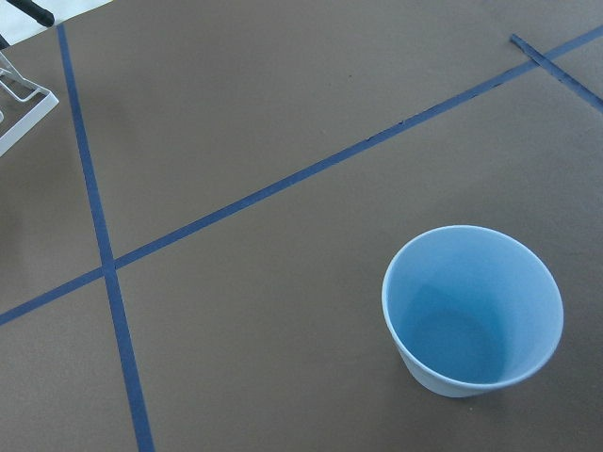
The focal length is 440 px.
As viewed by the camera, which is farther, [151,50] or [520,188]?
[151,50]

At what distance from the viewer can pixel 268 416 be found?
26.7cm

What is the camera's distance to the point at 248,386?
10.96 inches

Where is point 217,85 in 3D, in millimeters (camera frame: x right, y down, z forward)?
(-85, -143, 438)

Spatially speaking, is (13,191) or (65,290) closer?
(65,290)

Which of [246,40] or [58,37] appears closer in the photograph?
[246,40]

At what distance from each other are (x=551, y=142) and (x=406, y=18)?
199 millimetres

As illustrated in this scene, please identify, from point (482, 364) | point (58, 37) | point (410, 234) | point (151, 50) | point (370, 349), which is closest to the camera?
point (482, 364)

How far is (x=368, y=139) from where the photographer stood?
0.36 m

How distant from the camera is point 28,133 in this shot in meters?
0.46

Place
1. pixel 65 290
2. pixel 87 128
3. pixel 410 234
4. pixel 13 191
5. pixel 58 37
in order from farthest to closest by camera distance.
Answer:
pixel 58 37, pixel 87 128, pixel 13 191, pixel 65 290, pixel 410 234

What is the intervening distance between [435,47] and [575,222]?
20.8cm

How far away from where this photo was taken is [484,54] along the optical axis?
0.39 m

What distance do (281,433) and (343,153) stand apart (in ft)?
0.71

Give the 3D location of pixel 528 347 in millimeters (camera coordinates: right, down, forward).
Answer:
(109, 58, 212)

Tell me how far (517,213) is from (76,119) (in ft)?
1.39

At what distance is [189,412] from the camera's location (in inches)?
10.90

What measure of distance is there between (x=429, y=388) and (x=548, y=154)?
19.7cm

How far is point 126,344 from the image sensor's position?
30.9 cm

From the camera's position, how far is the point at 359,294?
0.972ft

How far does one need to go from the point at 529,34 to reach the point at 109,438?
46.4 cm

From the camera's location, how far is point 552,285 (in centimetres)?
19.4

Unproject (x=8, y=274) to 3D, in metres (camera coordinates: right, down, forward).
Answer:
(-0.244, 0.038, 0.363)
